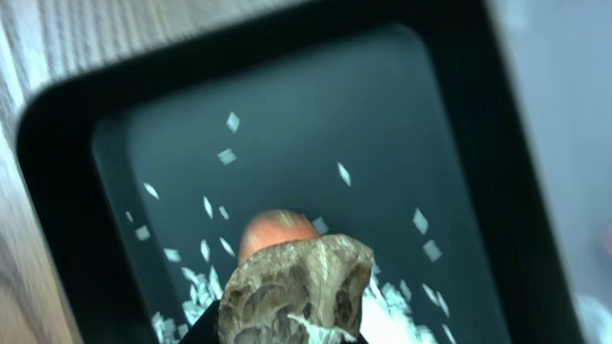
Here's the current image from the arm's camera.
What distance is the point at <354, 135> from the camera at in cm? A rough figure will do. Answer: 19
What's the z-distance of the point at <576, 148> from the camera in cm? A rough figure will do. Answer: 20
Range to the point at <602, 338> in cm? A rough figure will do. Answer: 19
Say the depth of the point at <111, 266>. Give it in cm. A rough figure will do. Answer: 18
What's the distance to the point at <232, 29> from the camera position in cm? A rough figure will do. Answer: 18
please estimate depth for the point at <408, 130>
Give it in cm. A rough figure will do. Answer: 19
